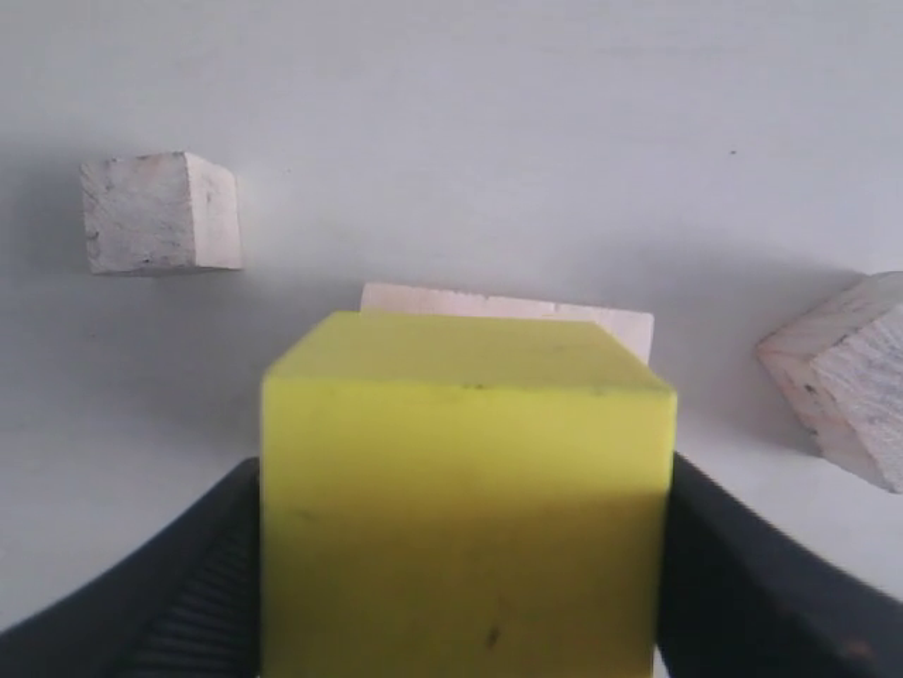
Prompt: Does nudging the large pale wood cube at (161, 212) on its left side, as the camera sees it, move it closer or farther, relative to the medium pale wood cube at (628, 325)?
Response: closer

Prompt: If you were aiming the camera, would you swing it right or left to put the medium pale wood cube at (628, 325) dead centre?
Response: right

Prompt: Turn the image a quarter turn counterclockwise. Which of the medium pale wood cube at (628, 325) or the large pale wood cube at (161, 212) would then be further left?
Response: the large pale wood cube

